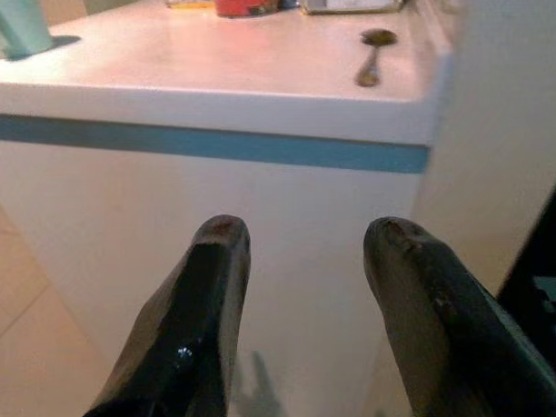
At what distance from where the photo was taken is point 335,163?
1.010 ft

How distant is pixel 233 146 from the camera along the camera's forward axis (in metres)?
0.326

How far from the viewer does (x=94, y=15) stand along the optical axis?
0.659 metres

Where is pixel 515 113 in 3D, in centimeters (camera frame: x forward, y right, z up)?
(22.8, 15.0, 6.0)

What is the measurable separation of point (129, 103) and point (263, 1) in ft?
1.091

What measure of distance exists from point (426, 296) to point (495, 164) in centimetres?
23.1

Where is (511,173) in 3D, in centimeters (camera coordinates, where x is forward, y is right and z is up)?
(25.4, 16.4, 2.4)

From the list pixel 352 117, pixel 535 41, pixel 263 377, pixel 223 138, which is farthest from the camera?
pixel 263 377

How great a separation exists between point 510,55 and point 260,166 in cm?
20.1

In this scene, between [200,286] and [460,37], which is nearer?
[200,286]

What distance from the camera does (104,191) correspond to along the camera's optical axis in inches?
16.52

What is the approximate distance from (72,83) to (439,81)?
305mm

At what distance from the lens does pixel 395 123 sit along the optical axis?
262mm

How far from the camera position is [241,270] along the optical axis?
86mm

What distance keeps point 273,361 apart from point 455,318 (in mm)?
537

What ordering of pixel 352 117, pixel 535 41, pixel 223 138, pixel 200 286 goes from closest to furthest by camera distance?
pixel 200 286
pixel 535 41
pixel 352 117
pixel 223 138

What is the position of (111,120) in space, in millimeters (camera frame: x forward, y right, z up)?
(329, -151, 80)

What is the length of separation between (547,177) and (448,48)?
0.370 feet

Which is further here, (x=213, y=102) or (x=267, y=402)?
(x=267, y=402)

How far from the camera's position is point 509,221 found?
28.0 centimetres

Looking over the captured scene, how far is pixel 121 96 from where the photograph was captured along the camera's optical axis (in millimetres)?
313

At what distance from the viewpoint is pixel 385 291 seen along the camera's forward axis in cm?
9.0
